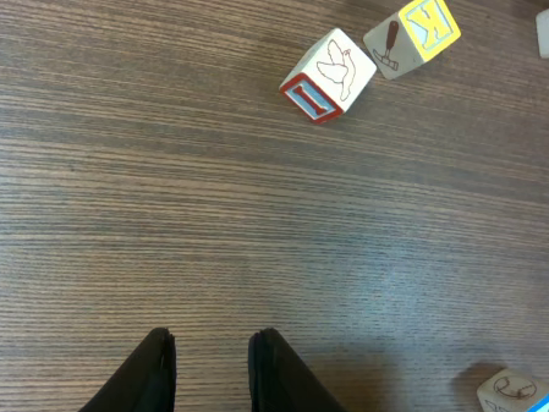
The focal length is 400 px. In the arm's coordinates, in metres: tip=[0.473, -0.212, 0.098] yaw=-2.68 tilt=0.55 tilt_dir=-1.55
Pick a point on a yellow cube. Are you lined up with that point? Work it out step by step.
Yellow cube: pixel (413, 31)
Where the gripper would land: (163, 284)
Offset right in the image: about 0.122 m
Offset up in the image: about 0.129 m
Image right, in the arm's axes = (cos(yaw), sin(yaw)) = (cos(-2.68), sin(-2.68)) = (-0.895, -0.445)
Image up, in the arm's axes = (-sin(yaw), cos(yaw)) = (0.445, -0.895)
Move = offset right * image right + offset up * image up = 0.122 * (-0.895, -0.445) + 0.129 * (0.445, -0.895) = (-0.052, -0.170) m
New position = tip + move = (0.473, -0.212) + (-0.052, -0.170) = (0.421, -0.382) m
Distance to move = sqrt((-0.052)^2 + (-0.170)^2) = 0.178 m
Lined up (within 0.02 m)? 0.178 >= 0.02, so no
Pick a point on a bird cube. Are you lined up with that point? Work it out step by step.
Bird cube: pixel (335, 73)
Where the gripper would land: (163, 284)
Offset right in the image: about 0.078 m
Offset up in the image: about 0.102 m
Image right, in the arm's axes = (cos(yaw), sin(yaw)) = (cos(-2.68), sin(-2.68)) = (-0.895, -0.445)
Image up, in the arm's axes = (-sin(yaw), cos(yaw)) = (0.445, -0.895)
Move = offset right * image right + offset up * image up = 0.078 * (-0.895, -0.445) + 0.102 * (0.445, -0.895) = (-0.024, -0.126) m
New position = tip + move = (0.473, -0.212) + (-0.024, -0.126) = (0.449, -0.338) m
Distance to move = sqrt((-0.024)^2 + (-0.126)^2) = 0.128 m
Lined up (within 0.02 m)? 0.128 >= 0.02, so no
